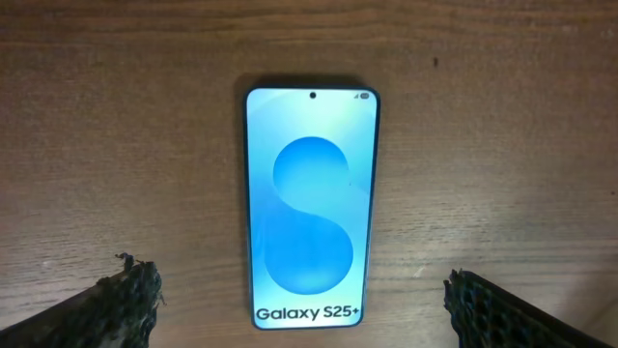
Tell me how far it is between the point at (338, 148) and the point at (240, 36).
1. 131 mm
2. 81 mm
2
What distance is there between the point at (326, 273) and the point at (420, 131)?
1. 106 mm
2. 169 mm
1
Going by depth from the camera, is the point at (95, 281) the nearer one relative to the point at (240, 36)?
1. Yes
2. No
2
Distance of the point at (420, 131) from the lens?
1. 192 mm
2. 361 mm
1
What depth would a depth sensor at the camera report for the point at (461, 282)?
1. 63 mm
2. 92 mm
2
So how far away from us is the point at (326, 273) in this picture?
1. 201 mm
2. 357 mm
1
